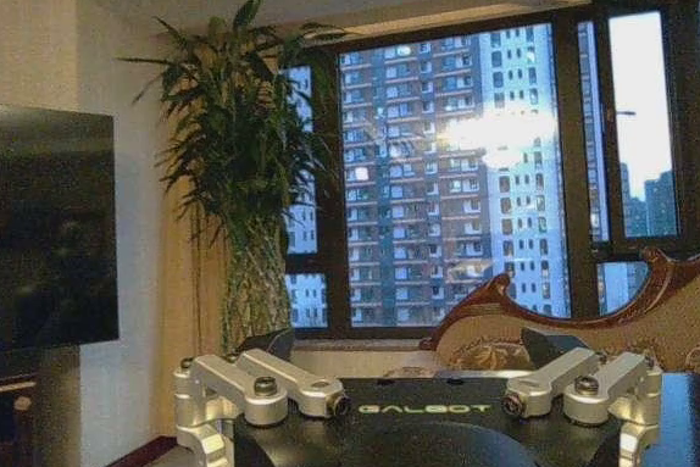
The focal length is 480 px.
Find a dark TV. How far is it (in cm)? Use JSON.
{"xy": [54, 233], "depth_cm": 157.2}
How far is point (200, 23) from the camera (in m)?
2.051
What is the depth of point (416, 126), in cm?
241.8
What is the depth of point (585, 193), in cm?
226.2
